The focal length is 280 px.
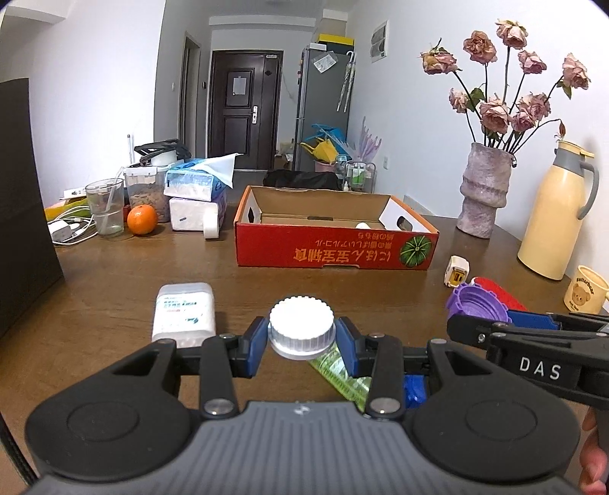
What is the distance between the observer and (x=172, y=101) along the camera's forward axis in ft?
8.758

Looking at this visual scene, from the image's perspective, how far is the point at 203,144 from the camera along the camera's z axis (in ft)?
13.929

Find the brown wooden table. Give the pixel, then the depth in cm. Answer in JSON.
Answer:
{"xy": [114, 288], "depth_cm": 34.2}

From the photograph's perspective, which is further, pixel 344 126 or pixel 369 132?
pixel 344 126

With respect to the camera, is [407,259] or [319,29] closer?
[407,259]

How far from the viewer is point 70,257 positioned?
1.300 ft

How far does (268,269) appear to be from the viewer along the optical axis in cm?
43.2

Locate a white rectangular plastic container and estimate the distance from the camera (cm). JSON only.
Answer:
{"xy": [184, 312], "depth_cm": 25.9}

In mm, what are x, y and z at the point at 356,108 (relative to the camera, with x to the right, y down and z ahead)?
(543, -1500, 2630)

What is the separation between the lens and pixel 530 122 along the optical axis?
16.70 inches

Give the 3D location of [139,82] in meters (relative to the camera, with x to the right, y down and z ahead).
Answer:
(-1.571, -1.649, 2.024)

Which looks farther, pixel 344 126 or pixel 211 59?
pixel 211 59

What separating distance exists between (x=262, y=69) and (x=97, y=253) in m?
4.676

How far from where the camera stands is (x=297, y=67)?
13.074 ft

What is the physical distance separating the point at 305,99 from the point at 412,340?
302.5cm

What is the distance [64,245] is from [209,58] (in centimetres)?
467.3

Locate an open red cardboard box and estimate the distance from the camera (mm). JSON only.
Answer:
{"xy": [335, 254], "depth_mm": 436}

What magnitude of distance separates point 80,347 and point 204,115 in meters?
4.735

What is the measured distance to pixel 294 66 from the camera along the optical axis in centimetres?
396.4

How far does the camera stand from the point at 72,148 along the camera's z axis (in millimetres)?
2154

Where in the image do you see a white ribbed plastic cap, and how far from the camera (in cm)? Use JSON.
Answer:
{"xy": [302, 327], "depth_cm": 14.7}
